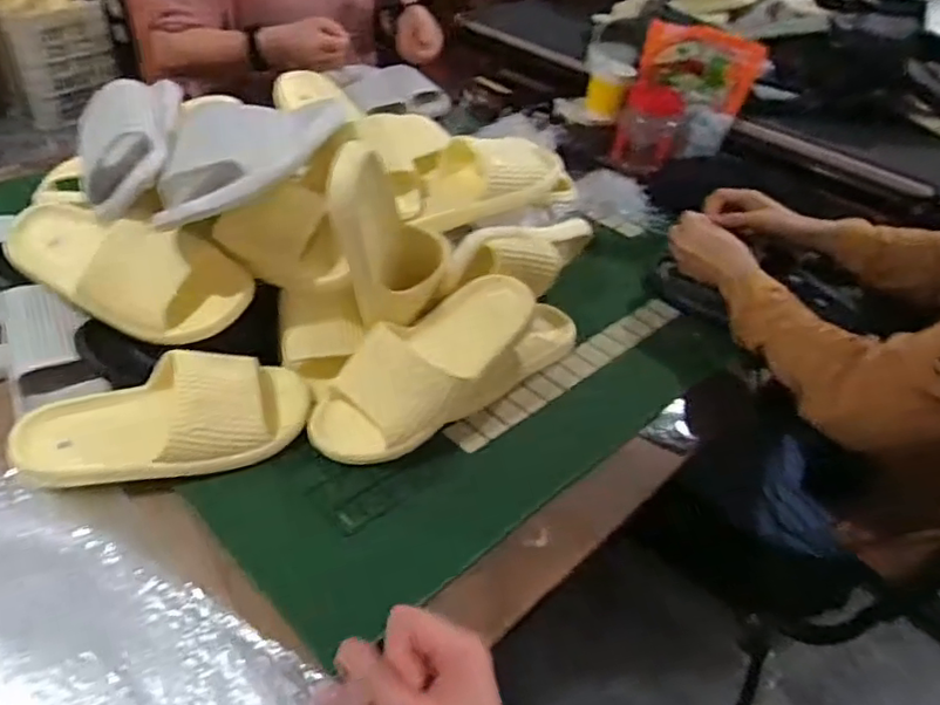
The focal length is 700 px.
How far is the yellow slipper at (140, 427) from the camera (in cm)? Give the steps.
Opposite edges: (9, 436), (311, 398)
Real size across the line of sight ~ 27.1 cm
Apparent size = sqrt((311 - 9)**2 + (436 - 398)**2) = 304 px
Distance = focal length * real size / apparent size = 700 * 27.1 / 304 = 62.4 cm
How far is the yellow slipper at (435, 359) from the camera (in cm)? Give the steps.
Opposite edges: (505, 275), (340, 462)
Real size across the line of sight ~ 23.8 cm
Apparent size = sqrt((505 - 340)**2 + (462 - 275)**2) = 249 px
Distance = focal length * real size / apparent size = 700 * 23.8 / 249 = 66.9 cm
